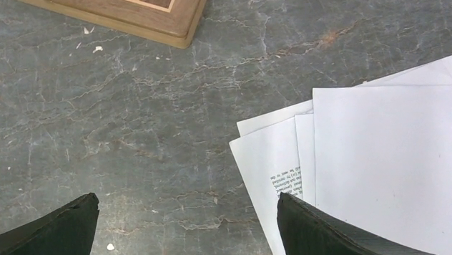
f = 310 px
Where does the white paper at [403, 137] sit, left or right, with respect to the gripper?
Should be right.
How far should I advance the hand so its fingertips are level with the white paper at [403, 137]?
Around 11.4 centimetres to go.
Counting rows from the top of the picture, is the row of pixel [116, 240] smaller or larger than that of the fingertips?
The row number is larger for pixel [116, 240].
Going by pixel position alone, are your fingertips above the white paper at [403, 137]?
No.
